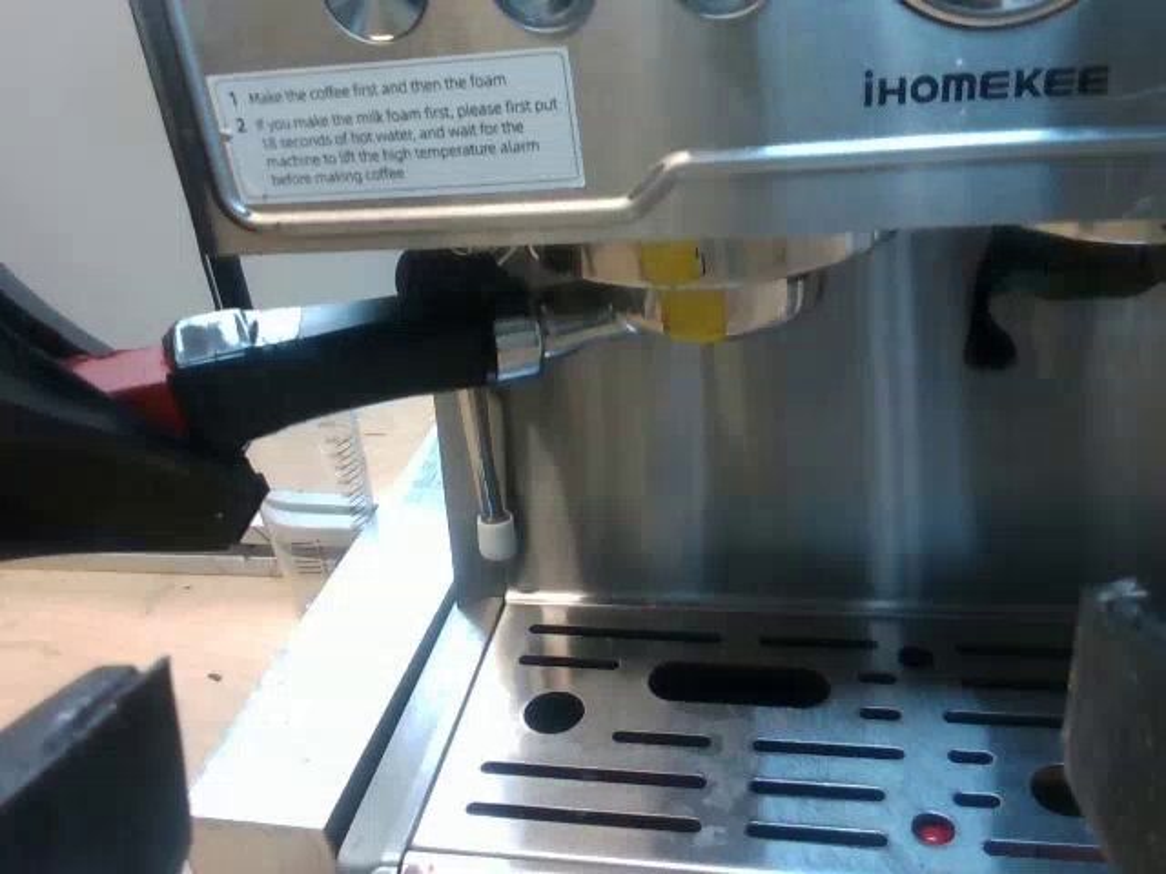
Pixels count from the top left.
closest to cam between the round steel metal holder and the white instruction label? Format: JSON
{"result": "white instruction label"}
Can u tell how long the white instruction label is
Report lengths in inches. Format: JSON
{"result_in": 2.9}
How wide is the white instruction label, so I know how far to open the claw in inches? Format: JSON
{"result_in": 1.0}
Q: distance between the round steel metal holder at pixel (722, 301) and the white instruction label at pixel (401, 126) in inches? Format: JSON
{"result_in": 3.5}
